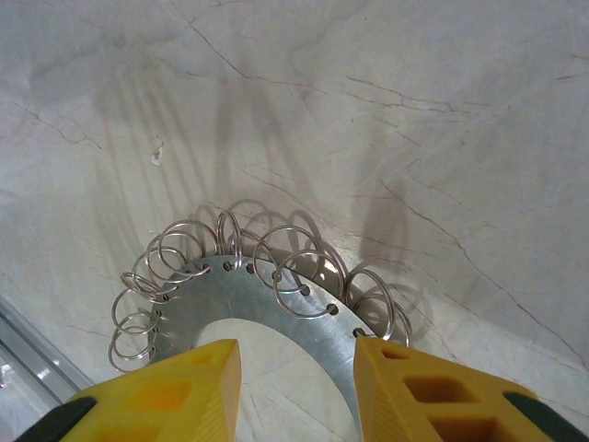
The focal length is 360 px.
point [383, 50] distance to camera = 10 cm
point [278, 421] distance to camera = 15 cm
point [340, 71] distance to camera = 11 cm
